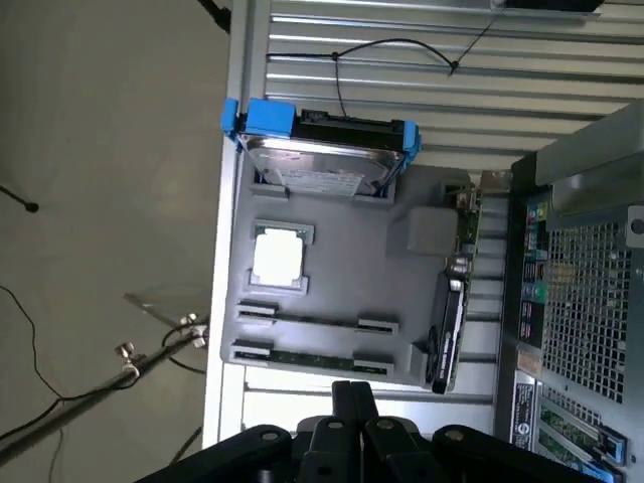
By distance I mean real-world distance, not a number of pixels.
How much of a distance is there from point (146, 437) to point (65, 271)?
575 millimetres

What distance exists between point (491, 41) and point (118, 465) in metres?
1.441

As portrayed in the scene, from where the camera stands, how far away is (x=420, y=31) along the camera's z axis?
0.390 metres

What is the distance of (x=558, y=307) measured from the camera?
0.304m

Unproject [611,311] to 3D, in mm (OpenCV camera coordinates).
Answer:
(185, 42, 250)

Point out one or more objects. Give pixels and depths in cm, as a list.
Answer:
- grey tray [342, 261]: 37.2 cm
- upright expansion card [449, 322]: 29.6 cm
- processor chip [277, 258]: 36.0 cm
- ram [313, 359]: 36.1 cm
- hard drive [322, 161]: 25.1 cm

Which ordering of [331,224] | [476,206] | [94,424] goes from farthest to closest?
[94,424] > [331,224] > [476,206]

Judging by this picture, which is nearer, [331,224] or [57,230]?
[331,224]

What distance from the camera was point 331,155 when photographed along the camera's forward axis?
237 mm

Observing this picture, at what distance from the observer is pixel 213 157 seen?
1.245 m

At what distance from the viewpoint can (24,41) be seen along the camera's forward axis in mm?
1272

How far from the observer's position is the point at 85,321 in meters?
1.225

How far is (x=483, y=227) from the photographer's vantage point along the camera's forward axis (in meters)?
0.381

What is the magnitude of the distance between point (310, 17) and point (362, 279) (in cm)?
26.5

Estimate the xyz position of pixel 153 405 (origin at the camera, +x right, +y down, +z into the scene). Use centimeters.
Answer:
(-51.7, 49.0, 121.1)

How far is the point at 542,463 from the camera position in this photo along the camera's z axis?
88 millimetres

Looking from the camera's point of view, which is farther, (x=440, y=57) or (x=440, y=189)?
(x=440, y=57)

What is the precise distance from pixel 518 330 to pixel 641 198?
0.170 m
